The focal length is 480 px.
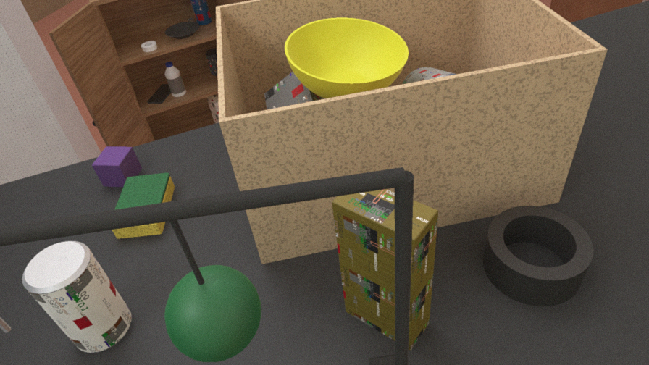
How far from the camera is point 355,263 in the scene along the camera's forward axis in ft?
1.529

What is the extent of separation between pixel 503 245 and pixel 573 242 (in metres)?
0.078

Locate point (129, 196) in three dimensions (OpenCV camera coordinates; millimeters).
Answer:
(-281, 20, 688)

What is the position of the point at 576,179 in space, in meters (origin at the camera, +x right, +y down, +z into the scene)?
(0.350, -0.005, 0.664)

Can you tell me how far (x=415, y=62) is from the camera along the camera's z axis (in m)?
0.797

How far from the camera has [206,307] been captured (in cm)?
24.7

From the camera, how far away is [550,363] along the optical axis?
47.8 centimetres

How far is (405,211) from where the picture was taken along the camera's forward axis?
22.9cm

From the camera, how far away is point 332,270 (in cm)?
59.1

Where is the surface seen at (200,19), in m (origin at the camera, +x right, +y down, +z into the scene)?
(-0.543, -0.711, 2.092)

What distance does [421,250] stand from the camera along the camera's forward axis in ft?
1.343

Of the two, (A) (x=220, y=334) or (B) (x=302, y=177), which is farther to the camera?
(B) (x=302, y=177)

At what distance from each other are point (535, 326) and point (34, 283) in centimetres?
51.1

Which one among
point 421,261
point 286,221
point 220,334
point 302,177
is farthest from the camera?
point 286,221

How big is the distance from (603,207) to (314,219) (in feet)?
1.236

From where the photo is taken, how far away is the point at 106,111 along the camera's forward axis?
1.864 metres

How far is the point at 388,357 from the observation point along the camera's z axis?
488mm

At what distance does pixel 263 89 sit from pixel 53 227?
590 millimetres

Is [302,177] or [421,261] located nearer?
[421,261]

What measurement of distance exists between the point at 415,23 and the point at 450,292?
0.427m

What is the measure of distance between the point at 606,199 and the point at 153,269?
60.2 cm

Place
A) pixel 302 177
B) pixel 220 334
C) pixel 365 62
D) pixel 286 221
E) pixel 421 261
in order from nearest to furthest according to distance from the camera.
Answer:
pixel 220 334, pixel 421 261, pixel 302 177, pixel 286 221, pixel 365 62
